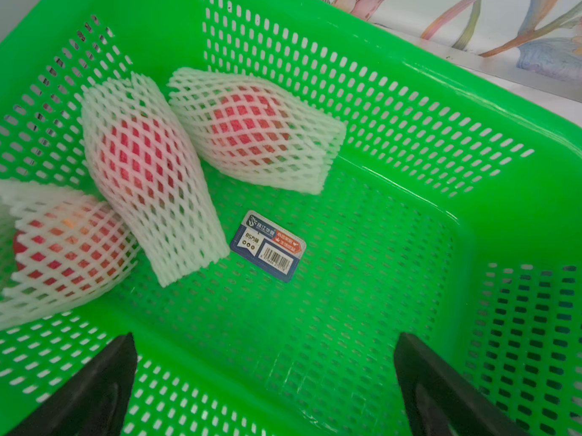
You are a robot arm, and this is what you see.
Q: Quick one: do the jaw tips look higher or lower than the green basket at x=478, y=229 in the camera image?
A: lower
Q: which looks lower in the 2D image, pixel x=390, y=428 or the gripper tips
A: pixel x=390, y=428
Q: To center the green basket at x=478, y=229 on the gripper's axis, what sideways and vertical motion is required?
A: right by 172 mm, down by 44 mm
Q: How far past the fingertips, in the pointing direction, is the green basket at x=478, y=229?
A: 131 mm
